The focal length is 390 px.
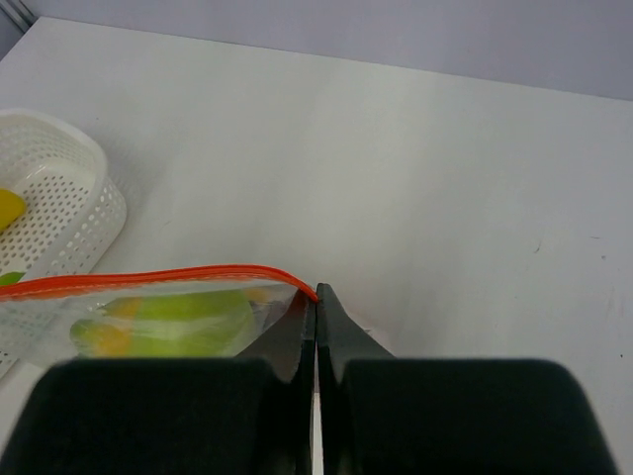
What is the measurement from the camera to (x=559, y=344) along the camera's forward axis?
1.169 feet

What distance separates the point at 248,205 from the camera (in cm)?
46.8

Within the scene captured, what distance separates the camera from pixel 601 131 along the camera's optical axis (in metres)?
0.444

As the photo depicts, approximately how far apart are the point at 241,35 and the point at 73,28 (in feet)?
1.119

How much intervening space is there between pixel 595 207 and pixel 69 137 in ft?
1.947

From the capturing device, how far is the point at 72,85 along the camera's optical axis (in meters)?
0.609

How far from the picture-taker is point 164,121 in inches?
21.54

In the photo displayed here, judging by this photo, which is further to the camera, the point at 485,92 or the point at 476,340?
the point at 485,92

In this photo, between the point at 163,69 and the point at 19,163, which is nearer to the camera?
the point at 19,163

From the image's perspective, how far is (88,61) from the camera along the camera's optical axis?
629mm

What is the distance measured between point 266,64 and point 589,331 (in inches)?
20.51

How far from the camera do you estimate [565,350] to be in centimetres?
35.4

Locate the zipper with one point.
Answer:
[148,278]

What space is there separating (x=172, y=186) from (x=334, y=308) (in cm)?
43.7

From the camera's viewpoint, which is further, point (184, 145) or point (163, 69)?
point (163, 69)

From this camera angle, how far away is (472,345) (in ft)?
1.204

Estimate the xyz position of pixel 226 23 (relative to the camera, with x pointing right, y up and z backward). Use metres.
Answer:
(-0.138, 0.318, -0.560)

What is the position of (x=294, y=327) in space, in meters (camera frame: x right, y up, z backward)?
(-0.007, -0.022, -0.099)
